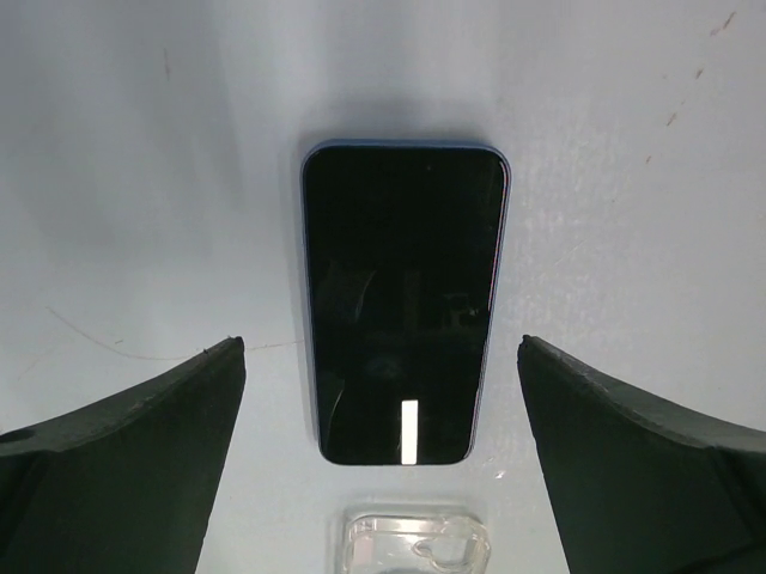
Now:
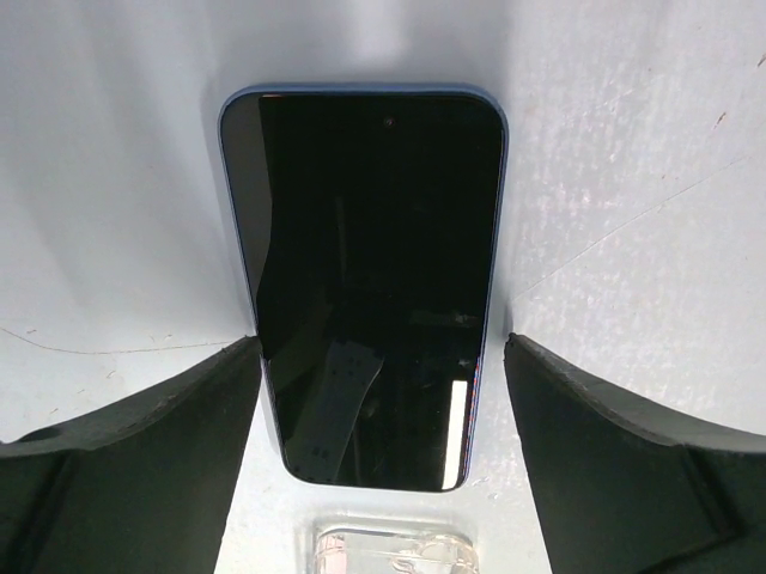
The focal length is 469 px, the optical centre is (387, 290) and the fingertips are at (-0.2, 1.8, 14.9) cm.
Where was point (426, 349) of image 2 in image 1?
[444, 338]
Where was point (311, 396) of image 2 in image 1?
[348, 384]
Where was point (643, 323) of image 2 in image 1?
[608, 314]
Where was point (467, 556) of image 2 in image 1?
[479, 533]
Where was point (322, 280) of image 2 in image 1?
[365, 285]
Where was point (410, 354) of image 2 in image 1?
[430, 343]
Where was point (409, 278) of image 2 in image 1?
[434, 281]
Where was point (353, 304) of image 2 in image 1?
[388, 303]
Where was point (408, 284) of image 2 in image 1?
[433, 286]
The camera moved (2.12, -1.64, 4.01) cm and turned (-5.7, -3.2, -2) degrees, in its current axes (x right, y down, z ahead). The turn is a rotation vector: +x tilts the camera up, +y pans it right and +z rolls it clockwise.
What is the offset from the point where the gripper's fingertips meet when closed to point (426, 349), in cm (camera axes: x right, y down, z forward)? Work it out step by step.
Match in image 1: (444, 338)
Lens distortion: small
Corrected for the turn = (444, 338) rotated by (5.7, 3.2, 2) degrees = (470, 294)
Disparity in y = 294 − 349 = -55 px
Pixels from centre = 294 − 290 = 4 px
Depth = (focal length × move down − pixels from centre × move ahead) ÷ disparity = (469 × (-1.64) − 4 × 4.01) ÷ (-55) = (-769.16 − 16.04) ÷ (-55) = -785.2 ÷ (-55) = 14.3 cm
Right of the camera = (x − centre x) × depth ÷ focal length = (426 − 387) × 14.3 ÷ 469 = 1.2 cm
Down from the camera = (y − centre y) × depth ÷ focal length = (349 − 290) × 14.3 ÷ 469 = 1.8 cm
From the fingertips = (right, down, depth) − fingertips = (1.2, 1.8, 14.3) − (-0.2, 1.8, 14.9) = (1.4, 0.0, -0.6) cm
Between the fingers? yes
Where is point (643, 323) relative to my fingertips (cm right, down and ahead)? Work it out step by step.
Match in image 1: (608, 314)
Lens distortion: small
Corrected for the turn = (608, 314) rotated by (5.7, 3.2, 2) degrees = (640, 276)
Disparity in y = 276 − 323 = -47 px
Pixels from centre = 276 − 290 = -14 px
Depth = (focal length × move down − pixels from centre × move ahead) ÷ disparity = (469 × (-1.64) − (-14) × 4.01) ÷ (-47) = (-769.16 − (-56.14)) ÷ (-47) = -713.02 ÷ (-47) = 15.2 cm
Right of the camera = (x − centre x) × depth ÷ focal length = (643 − 387) × 15.2 ÷ 469 = 8.3 cm
Down from the camera = (y − centre y) × depth ÷ focal length = (323 − 290) × 15.2 ÷ 469 = 1.1 cm
From the fingertips = (right, down, depth) − fingertips = (8.3, 1.1, 15.2) − (-0.2, 1.8, 14.9) = (8.5, -0.7, 0.3) cm
Between the fingers? no
